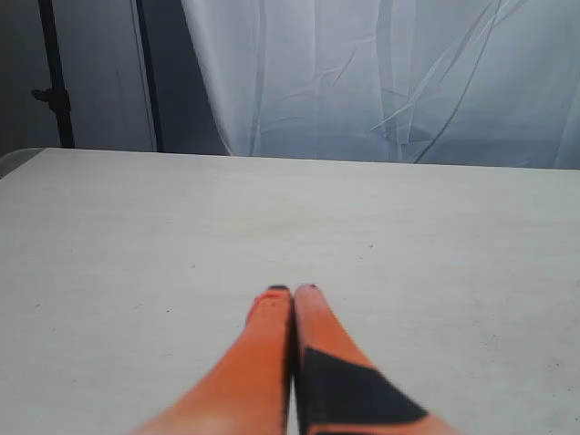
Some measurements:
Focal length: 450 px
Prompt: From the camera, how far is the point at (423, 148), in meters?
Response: around 0.783 m

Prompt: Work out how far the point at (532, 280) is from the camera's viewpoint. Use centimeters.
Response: around 45.2 cm

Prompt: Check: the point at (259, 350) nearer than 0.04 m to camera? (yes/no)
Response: no

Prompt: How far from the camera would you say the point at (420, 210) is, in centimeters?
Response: around 57.1 cm

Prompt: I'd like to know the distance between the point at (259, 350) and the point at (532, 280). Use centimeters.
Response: around 44.4 cm

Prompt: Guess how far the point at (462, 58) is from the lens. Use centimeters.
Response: around 70.0 cm

